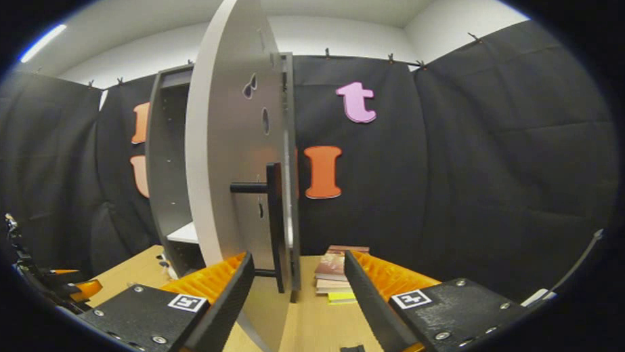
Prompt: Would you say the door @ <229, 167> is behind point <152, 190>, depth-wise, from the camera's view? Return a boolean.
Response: False

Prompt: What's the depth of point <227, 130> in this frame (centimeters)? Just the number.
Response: 12.8

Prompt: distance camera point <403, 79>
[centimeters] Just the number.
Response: 85.5

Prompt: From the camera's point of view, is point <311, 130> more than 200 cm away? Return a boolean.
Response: False

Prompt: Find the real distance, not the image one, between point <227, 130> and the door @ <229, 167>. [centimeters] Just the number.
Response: 2.7

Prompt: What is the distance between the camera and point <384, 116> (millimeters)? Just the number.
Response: 827

